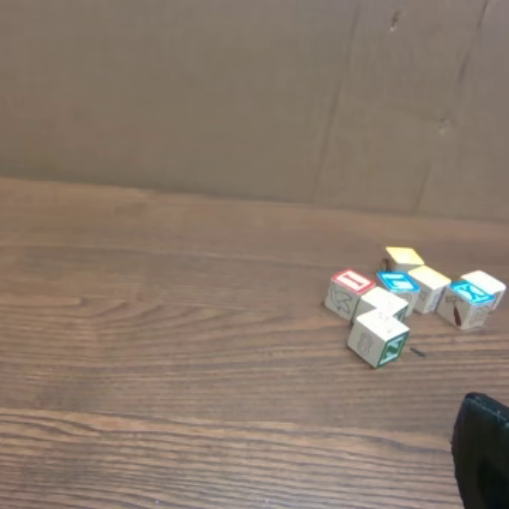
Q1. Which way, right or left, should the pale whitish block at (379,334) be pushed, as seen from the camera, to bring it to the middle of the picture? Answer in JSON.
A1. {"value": "left"}

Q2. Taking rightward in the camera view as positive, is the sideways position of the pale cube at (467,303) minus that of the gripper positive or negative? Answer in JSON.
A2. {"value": "positive"}

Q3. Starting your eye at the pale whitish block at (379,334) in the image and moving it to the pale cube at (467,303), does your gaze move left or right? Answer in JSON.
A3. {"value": "right"}

